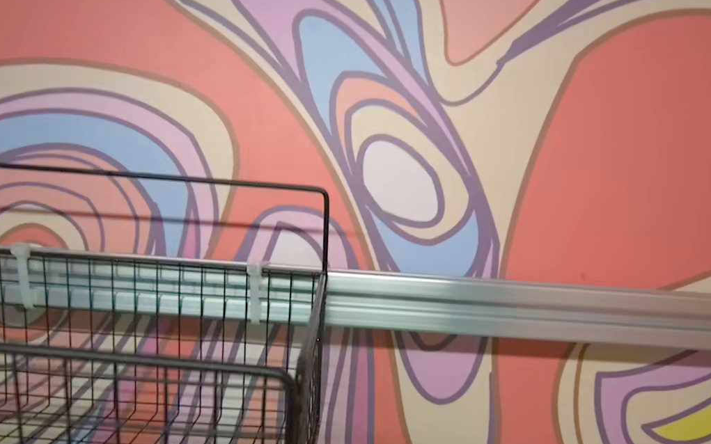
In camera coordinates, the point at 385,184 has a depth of 32.1 cm.
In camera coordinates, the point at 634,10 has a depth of 31.8 cm.
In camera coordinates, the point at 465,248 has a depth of 31.7 cm.
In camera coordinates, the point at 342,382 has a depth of 31.6 cm.
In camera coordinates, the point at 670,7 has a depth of 31.7 cm.
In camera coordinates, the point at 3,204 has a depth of 32.3 cm.
